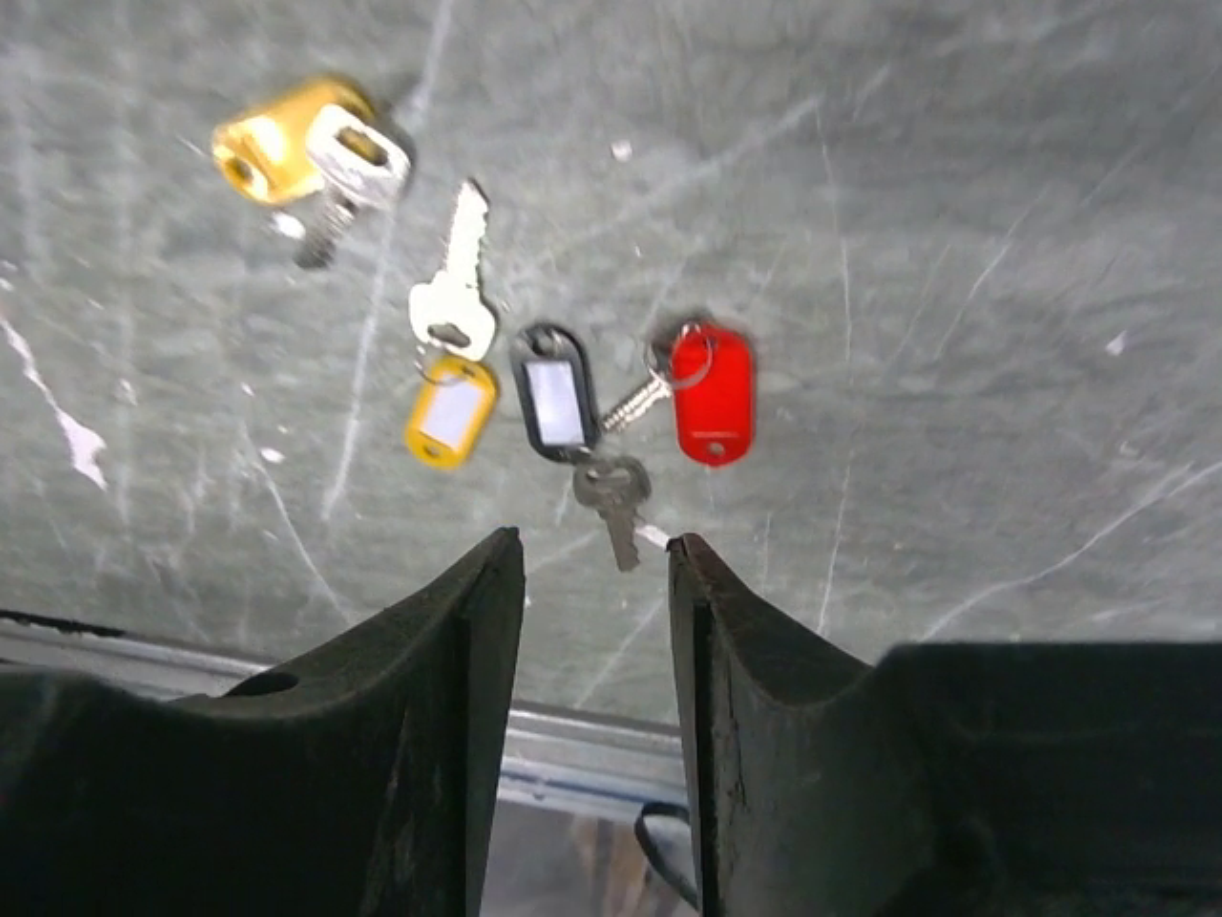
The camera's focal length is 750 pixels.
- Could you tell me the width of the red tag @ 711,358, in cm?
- About 2 cm.
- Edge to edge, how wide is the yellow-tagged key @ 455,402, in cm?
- About 2 cm.
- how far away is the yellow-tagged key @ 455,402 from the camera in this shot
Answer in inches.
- About 9 in.
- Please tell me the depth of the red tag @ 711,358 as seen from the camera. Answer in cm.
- About 21 cm.
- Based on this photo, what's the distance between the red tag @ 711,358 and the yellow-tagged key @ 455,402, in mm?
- About 83 mm.
